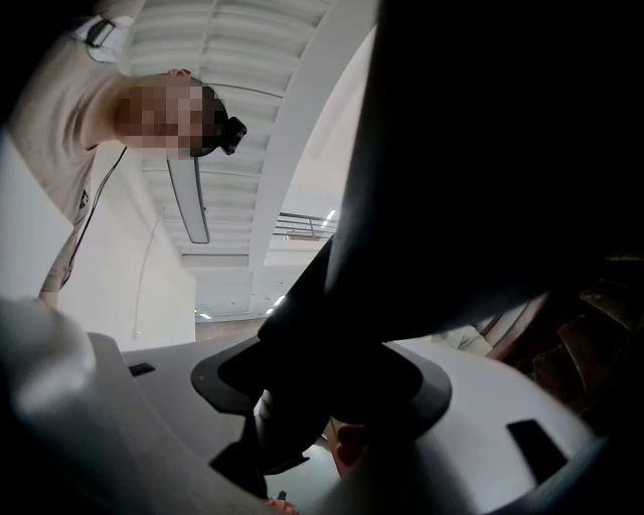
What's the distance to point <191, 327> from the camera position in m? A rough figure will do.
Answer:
2.2 meters
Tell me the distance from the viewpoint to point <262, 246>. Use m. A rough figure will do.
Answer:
2.0 meters
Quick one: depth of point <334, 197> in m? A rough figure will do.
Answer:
4.6 meters
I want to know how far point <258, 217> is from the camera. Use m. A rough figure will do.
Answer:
1.6 meters
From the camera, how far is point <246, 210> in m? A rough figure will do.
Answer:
1.6 meters
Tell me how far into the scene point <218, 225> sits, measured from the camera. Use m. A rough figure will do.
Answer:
1.7 meters
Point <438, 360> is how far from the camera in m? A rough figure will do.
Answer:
1.8 meters
